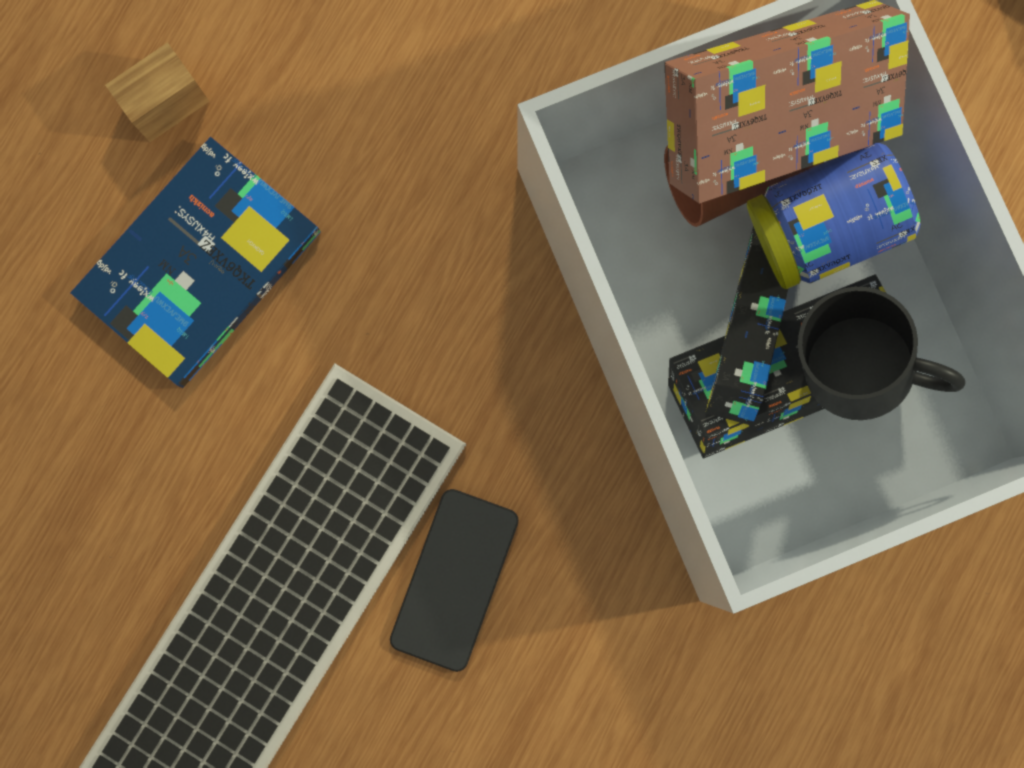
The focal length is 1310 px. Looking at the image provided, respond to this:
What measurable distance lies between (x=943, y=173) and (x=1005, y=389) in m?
0.186

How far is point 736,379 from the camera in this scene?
0.988 meters

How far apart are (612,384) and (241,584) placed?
34.7cm

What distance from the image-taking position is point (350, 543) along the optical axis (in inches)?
42.53

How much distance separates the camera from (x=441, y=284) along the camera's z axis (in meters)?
1.122

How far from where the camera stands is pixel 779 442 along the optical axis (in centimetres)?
110.3

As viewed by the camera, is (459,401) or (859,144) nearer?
(859,144)

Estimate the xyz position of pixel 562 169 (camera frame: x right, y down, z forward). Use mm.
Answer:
(44, -185, 1130)

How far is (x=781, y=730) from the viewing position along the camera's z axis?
3.539ft

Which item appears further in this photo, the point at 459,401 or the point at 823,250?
the point at 459,401

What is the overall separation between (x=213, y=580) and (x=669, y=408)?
1.329ft

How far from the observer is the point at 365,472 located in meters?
1.090

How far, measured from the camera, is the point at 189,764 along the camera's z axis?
106.0cm

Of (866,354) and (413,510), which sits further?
(413,510)

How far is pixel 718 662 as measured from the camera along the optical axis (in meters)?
1.085

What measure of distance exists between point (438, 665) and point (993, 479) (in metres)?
0.463

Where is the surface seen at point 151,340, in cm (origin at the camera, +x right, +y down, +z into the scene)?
(-30.2, -3.6, 109.8)
